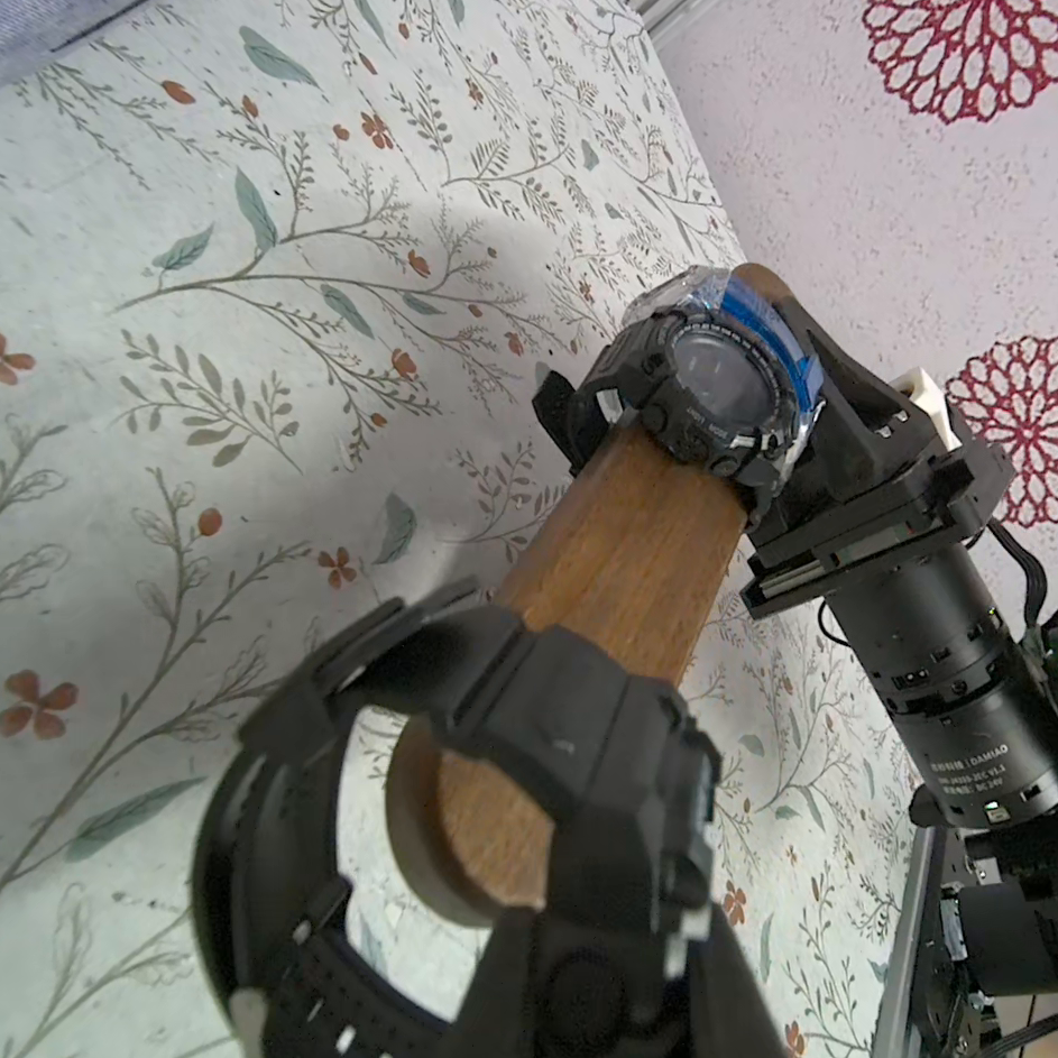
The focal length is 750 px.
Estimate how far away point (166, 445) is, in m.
0.186
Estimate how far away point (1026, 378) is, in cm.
72.8
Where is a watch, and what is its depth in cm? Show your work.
Pixel: (706, 367)
Edges: (622, 328), (770, 499)
Apparent size = √((770 - 622)² + (499 - 328)²) = 226 px
Real size ≈ 6.6 cm
Depth = focal length · real size / apparent size = 750 · 6.6 / 226 = 21.9 cm
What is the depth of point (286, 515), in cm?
20.6
